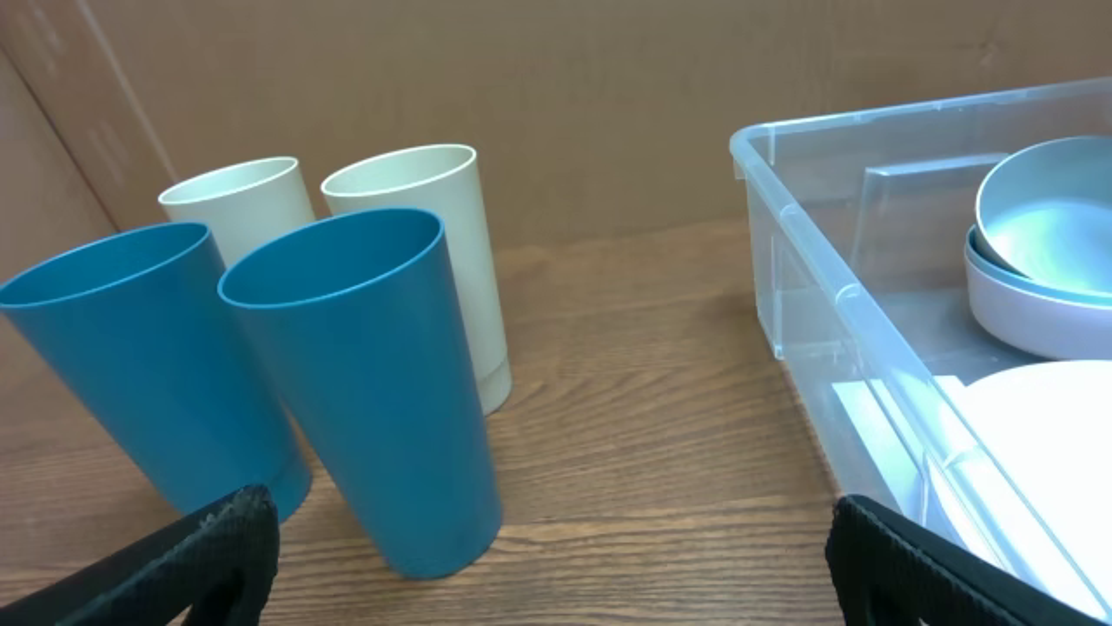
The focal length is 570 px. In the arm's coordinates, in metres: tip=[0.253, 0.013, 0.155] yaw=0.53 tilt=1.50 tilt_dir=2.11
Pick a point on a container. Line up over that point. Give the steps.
Container: at (862, 179)
Going straight down, the gripper lands: below the picture
Error right in the picture ≈ 0.201 m
Error up in the picture ≈ 0.313 m
Picture right, in the arm's axes = (cos(yaw), sin(yaw)) = (cos(0.53), sin(0.53)) = (0.863, 0.506)
Picture up, in the arm's axes = (-sin(yaw), cos(yaw)) = (-0.506, 0.863)
Move = error right * picture right + error up * picture up = 0.201 * (0.863, 0.506) + 0.313 * (-0.506, 0.863) = (0.015, 0.372) m
Goal = tip + move = (0.253, 0.013) + (0.015, 0.372) = (0.268, 0.385) m
Distance to move = sqrt(0.015^2 + 0.372^2) = 0.372 m
Lined up already (within 0.02 m)? 0.372 >= 0.02, so no
